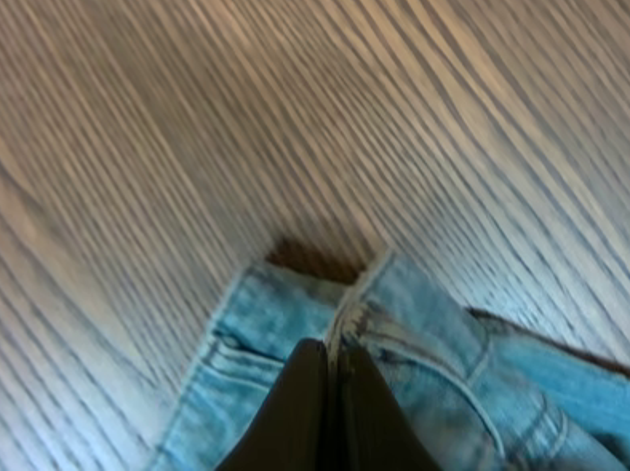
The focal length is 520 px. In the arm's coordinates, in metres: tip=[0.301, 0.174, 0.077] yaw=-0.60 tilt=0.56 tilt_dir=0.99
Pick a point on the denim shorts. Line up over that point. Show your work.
Denim shorts: at (510, 404)
Spot straight below the gripper: (334, 308)
Gap right in the picture ≈ 0.059 m
Gap up in the picture ≈ -0.032 m
Picture right, in the arm's axes = (cos(yaw), sin(yaw)) = (cos(-0.60), sin(-0.60)) = (0.825, -0.565)
Picture up, in the arm's axes = (-sin(yaw), cos(yaw)) = (0.565, 0.825)
Move = gap right · picture right + gap up · picture up = 0.059 · (0.825, -0.565) + (-0.032) · (0.565, 0.825) = (0.031, -0.060) m
Target = tip + move = (0.301, 0.174) + (0.031, -0.060) = (0.332, 0.114) m
Length of the move = √(0.031² + (-0.060)²) = 0.068 m
Lined up to begin with (within 0.02 m)? 0.068 ≥ 0.02, so no
